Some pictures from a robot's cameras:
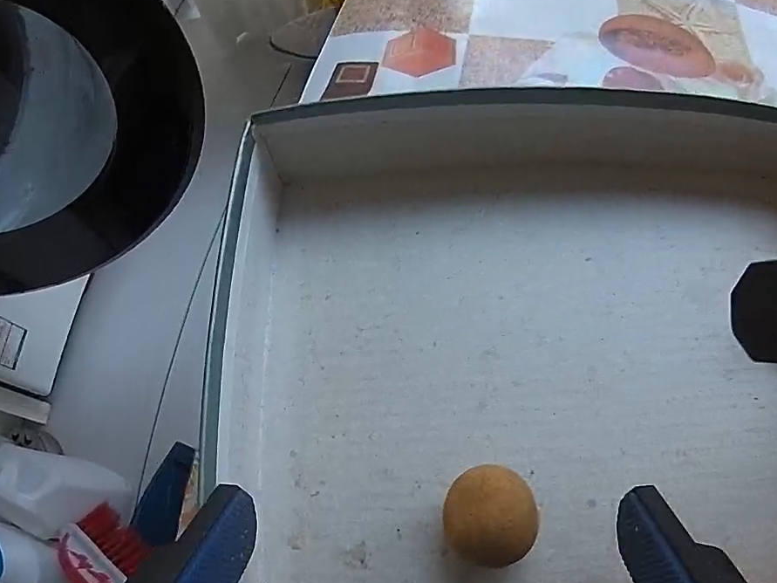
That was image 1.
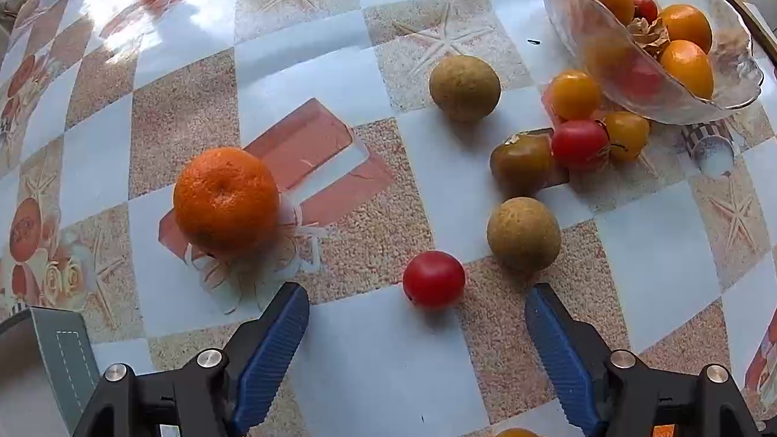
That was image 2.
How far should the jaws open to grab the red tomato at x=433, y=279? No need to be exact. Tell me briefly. It measures about 21 mm.
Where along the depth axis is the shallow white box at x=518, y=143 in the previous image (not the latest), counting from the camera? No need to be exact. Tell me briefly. I'd say 165 mm.
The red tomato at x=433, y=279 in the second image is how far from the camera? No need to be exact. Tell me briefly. Depth: 108 mm.
